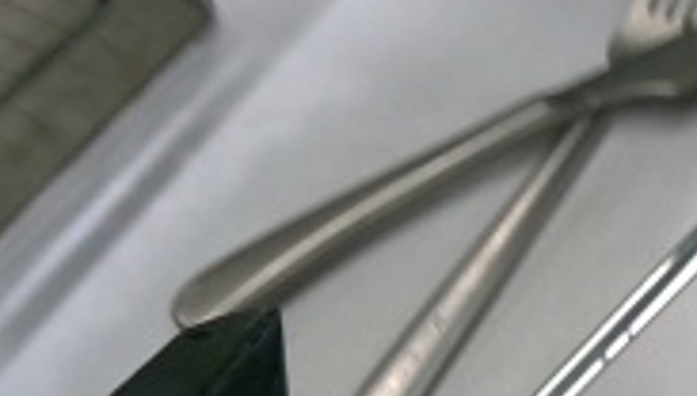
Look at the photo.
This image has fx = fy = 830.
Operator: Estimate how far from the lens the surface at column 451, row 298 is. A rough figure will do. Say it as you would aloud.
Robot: twenty centimetres
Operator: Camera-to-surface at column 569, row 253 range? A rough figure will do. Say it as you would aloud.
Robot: twenty centimetres
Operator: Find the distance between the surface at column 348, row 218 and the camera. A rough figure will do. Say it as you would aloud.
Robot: twenty-one centimetres
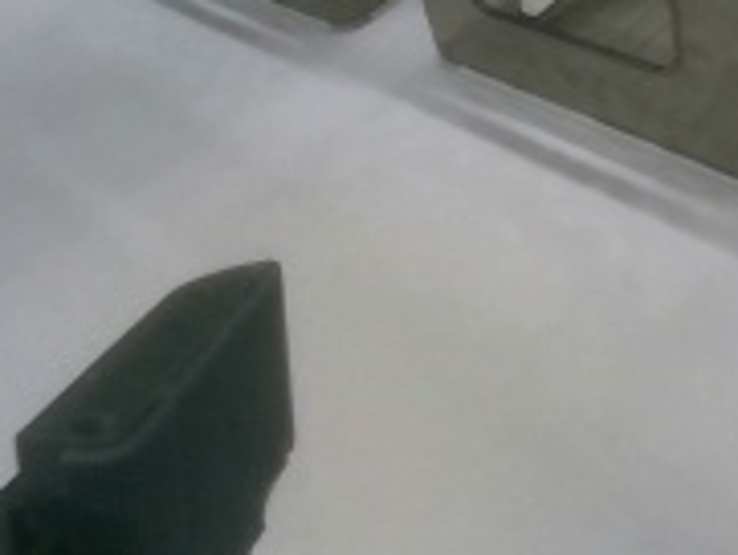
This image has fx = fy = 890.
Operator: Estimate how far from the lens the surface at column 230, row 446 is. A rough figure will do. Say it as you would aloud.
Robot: eight centimetres
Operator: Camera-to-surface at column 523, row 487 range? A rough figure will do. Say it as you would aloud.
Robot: twenty centimetres
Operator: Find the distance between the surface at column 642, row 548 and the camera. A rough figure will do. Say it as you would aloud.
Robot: eighteen centimetres
